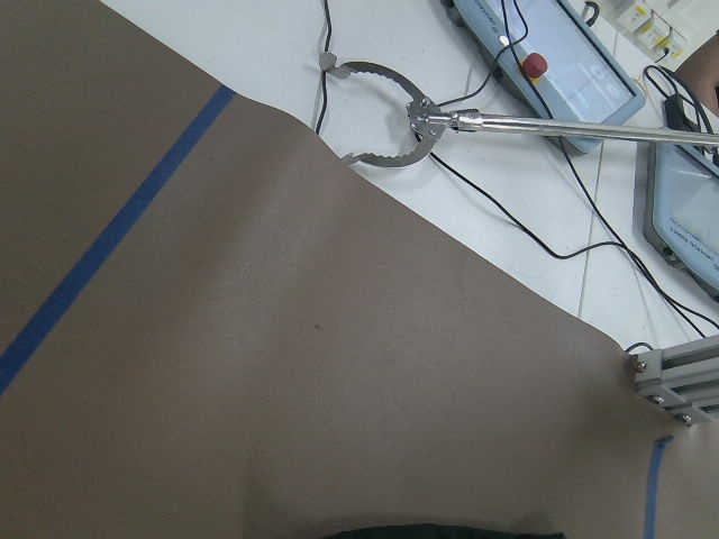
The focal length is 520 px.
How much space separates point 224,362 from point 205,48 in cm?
33.0

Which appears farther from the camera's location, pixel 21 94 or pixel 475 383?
pixel 475 383

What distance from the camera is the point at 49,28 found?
0.981 ft

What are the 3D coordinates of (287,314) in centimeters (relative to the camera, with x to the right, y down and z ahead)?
(-4.2, 2.4, 30.0)

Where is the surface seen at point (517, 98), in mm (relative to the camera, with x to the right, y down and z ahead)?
(200, -222, 665)

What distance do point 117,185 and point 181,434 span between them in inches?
5.37

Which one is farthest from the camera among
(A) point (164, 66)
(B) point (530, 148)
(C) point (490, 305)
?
(B) point (530, 148)

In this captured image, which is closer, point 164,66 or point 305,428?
point 305,428

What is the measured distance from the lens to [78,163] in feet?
0.910

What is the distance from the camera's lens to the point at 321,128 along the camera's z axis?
50.6 centimetres

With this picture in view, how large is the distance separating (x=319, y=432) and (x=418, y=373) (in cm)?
7.6

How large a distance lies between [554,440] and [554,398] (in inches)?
1.17

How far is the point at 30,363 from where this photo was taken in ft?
0.769

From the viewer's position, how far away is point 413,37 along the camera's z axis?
619mm

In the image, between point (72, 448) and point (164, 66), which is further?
point (164, 66)

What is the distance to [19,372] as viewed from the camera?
0.758ft

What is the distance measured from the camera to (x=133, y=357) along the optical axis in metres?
0.255

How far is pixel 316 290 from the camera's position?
0.315 metres

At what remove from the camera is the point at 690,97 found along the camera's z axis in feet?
2.931

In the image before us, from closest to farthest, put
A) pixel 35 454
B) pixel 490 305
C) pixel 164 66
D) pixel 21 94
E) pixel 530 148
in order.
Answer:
pixel 35 454 < pixel 21 94 < pixel 164 66 < pixel 490 305 < pixel 530 148

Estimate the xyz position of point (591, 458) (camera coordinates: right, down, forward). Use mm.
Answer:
(161, 130, 364)

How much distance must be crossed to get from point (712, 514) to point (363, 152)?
0.425 m

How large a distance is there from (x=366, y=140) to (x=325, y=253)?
234mm
